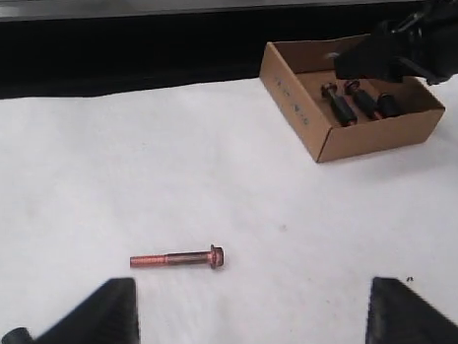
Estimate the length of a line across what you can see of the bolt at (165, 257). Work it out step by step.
Actual span ≈ 7.2 cm
Edges: (131, 257), (223, 257)
Span in pixels = 223 − 131 = 92 px
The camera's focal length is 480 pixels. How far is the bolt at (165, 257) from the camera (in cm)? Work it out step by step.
Distance = focal length × actual span ÷ span in pixels = 480 × 7.2 ÷ 92 = 37.6 cm
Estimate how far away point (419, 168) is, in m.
0.532
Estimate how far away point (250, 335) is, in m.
0.365
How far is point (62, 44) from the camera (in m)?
0.529
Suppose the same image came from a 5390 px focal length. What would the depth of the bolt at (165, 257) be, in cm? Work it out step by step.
Distance = focal length × actual span ÷ span in pixels = 5390 × 7.2 ÷ 92 = 421.8 cm
